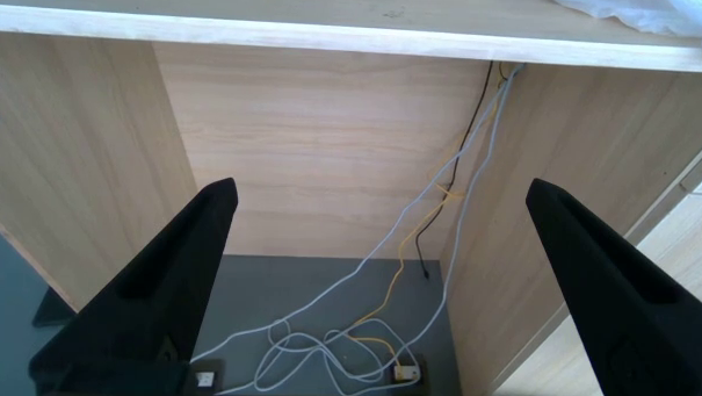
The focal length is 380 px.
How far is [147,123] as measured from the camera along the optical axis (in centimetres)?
78.1

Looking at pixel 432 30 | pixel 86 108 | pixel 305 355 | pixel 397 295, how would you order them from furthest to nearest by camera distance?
pixel 397 295 → pixel 305 355 → pixel 86 108 → pixel 432 30

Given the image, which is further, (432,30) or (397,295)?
(397,295)

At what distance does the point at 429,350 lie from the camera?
1084 millimetres

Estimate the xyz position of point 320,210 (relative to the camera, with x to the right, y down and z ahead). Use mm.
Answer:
(-84, 40, 1115)

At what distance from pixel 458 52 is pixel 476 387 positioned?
2.900ft

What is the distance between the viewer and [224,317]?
111.3 cm

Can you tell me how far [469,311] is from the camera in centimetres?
99.4

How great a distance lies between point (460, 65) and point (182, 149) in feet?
2.161

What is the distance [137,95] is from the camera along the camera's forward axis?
0.740 m

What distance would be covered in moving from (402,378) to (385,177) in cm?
53.5

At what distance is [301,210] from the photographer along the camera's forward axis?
1.115 m

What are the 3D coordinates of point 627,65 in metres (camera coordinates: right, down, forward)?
(0.213, -0.102, 0.300)

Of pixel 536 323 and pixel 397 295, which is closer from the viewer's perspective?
pixel 536 323

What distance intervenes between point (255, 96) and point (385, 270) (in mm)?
662

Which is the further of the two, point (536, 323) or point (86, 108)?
point (536, 323)

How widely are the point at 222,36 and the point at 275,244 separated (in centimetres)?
98.4

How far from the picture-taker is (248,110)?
888 millimetres

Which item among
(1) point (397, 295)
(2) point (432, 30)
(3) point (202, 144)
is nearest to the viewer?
(2) point (432, 30)

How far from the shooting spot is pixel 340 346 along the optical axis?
1.075 metres

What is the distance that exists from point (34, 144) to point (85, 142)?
9.4 centimetres

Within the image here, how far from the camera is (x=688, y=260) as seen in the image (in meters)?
0.470

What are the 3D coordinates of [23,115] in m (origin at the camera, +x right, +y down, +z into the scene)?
(-0.398, -0.100, 0.488)
